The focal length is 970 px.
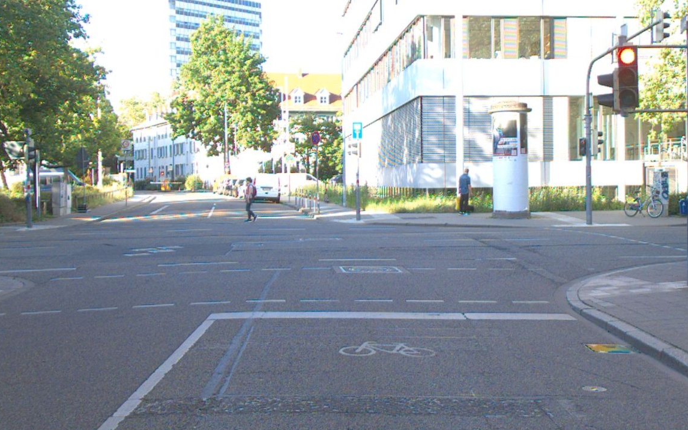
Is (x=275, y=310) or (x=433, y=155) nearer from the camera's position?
(x=275, y=310)

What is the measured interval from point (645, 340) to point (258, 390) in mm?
4215

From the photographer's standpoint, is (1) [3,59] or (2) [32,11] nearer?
(2) [32,11]

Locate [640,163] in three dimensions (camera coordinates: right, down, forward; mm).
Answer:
(14803, -2458, 47587)

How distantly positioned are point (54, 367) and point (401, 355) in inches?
120

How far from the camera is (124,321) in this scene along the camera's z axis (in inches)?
447

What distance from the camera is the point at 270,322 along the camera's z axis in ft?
34.6

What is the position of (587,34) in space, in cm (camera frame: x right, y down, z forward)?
(1210, -855, 4738)

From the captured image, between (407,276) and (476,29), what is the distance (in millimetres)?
38220

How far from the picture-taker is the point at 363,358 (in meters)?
8.52

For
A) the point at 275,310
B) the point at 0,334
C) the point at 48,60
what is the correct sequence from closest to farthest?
1. the point at 0,334
2. the point at 275,310
3. the point at 48,60

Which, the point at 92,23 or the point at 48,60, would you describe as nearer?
the point at 48,60

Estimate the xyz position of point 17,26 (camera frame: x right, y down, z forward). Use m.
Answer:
(-13.24, -7.33, 39.93)

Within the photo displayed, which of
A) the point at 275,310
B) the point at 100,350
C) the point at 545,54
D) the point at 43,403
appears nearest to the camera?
the point at 43,403

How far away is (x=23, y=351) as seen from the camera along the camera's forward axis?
31.9ft

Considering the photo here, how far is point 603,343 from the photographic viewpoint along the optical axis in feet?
32.1

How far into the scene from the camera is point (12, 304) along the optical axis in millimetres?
13728

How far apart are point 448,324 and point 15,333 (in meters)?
4.73

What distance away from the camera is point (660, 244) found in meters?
21.7

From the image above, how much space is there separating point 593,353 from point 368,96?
6359 cm

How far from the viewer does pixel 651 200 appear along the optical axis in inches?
1383

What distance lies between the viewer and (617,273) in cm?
1569

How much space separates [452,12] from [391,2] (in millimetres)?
11291
